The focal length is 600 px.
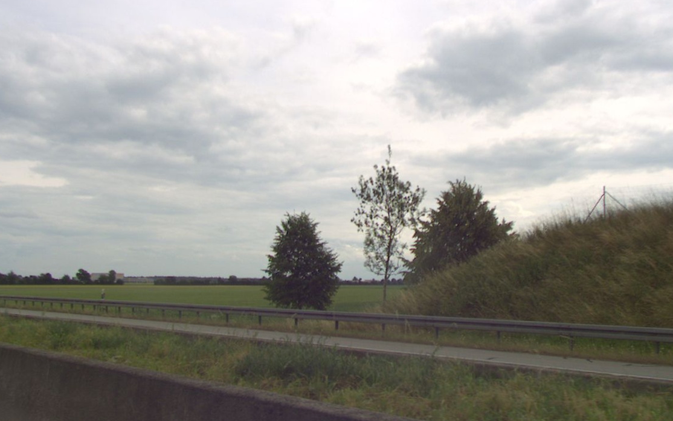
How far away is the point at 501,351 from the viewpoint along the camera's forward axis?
51.1 ft

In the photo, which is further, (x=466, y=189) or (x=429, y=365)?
(x=466, y=189)

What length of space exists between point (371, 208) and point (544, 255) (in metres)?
8.64

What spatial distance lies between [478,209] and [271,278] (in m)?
13.2

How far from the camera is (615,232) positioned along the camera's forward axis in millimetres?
22076

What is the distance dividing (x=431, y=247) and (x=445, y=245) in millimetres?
870

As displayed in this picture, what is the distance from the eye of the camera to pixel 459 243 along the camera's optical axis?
3476 centimetres

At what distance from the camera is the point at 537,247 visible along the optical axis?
2321cm

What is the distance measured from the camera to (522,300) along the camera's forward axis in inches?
813

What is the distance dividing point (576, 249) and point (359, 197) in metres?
10.5

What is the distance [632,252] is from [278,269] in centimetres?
2127

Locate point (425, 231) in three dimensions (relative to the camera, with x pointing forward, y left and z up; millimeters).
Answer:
(37480, -5556, -1276)

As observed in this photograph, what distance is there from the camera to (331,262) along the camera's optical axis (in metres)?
37.3

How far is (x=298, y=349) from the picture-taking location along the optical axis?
1464 cm

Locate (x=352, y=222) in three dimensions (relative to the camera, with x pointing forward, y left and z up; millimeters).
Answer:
(27789, -758, -557)

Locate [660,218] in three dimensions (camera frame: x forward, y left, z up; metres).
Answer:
(21.88, -11.66, -0.31)

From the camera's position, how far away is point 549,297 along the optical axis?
65.5ft

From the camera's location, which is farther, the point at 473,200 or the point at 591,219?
the point at 473,200

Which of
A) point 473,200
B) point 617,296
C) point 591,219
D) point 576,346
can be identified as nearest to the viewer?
point 576,346

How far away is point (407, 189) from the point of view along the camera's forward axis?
28062mm

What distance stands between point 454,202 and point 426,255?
3.59 meters

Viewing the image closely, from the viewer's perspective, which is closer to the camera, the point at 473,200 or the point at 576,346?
the point at 576,346

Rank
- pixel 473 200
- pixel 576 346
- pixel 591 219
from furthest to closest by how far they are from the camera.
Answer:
pixel 473 200 → pixel 591 219 → pixel 576 346
